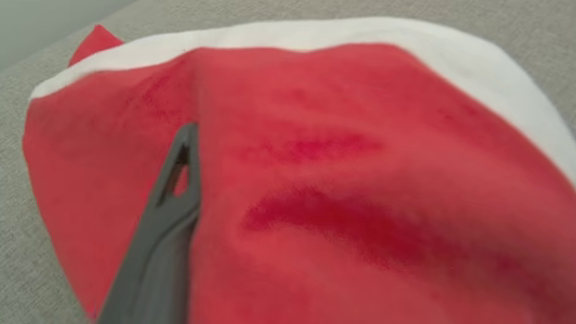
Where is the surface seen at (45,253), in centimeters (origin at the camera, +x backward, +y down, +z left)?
(-19.3, 4.2, 10.8)

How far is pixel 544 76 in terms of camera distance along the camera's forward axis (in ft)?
0.807

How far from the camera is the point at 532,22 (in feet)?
0.906

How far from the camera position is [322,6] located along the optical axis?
310 mm

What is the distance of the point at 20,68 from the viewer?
323mm

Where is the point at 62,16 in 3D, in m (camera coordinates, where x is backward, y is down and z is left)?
(-0.605, -0.212, 0.329)

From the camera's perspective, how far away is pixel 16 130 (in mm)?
252

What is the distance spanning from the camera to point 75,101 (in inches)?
5.46

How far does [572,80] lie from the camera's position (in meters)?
0.242

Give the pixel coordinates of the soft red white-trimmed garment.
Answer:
(363, 202)

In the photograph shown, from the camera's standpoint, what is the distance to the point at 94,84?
5.41 inches
